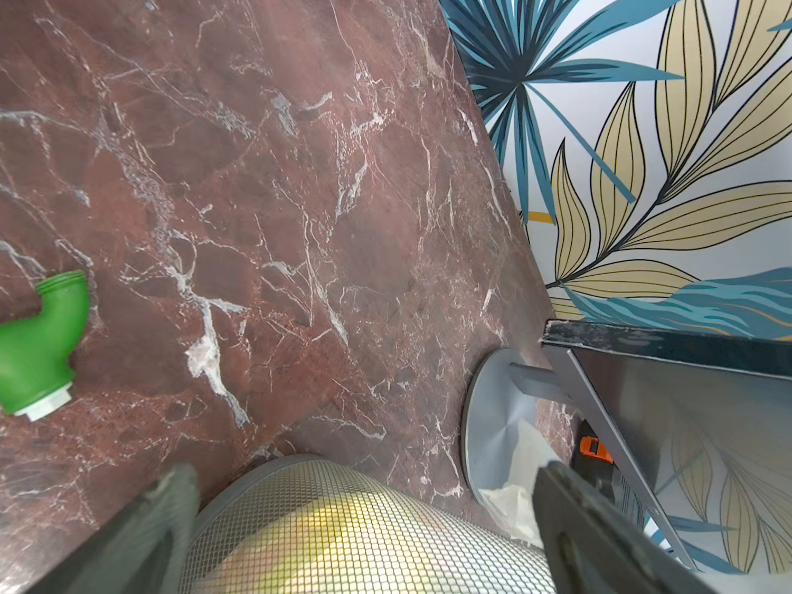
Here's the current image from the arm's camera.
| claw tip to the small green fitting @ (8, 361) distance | 17 centimeters |
